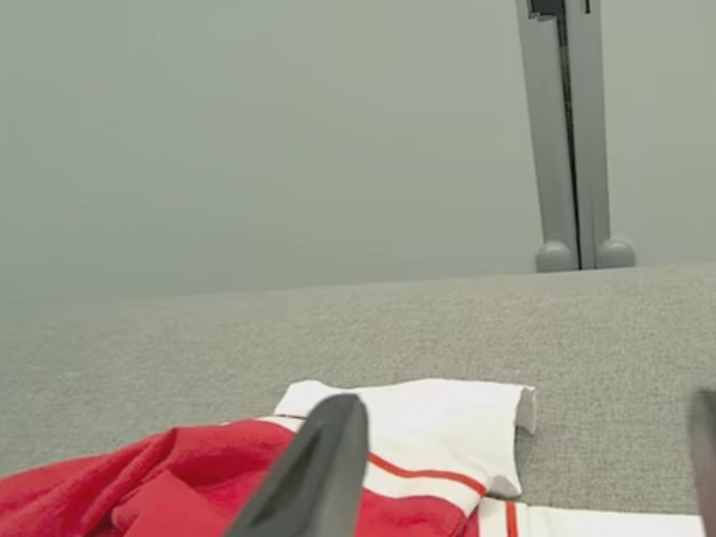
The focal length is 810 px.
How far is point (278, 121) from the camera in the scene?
891 mm

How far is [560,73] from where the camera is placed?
793 millimetres

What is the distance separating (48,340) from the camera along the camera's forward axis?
1.853ft

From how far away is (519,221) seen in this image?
867 mm

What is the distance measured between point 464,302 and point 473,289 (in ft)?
0.068

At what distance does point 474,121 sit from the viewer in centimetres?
83.4

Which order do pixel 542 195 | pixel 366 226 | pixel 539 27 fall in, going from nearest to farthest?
pixel 539 27 < pixel 542 195 < pixel 366 226

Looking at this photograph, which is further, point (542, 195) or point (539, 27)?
point (542, 195)

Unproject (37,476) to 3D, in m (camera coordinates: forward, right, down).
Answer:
(0.350, -0.130, 0.086)

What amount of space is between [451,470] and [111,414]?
226 millimetres

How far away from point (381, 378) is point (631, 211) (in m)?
0.494

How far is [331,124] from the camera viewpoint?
2.878 feet

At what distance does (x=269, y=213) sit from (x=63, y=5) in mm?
283

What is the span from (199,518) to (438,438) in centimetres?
9.5

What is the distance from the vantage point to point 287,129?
2.926 feet

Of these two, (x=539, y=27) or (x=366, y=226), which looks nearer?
(x=539, y=27)

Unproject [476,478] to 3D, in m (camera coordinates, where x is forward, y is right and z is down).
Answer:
(0.279, 0.041, 0.074)

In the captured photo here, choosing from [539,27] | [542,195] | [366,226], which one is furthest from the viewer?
[366,226]

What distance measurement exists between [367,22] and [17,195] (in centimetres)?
46.7

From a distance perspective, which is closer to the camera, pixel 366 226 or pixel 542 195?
pixel 542 195

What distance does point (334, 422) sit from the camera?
3.97 inches

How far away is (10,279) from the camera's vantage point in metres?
1.072

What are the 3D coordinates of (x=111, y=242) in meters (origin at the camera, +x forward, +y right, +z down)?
(1.010, -0.282, -0.026)
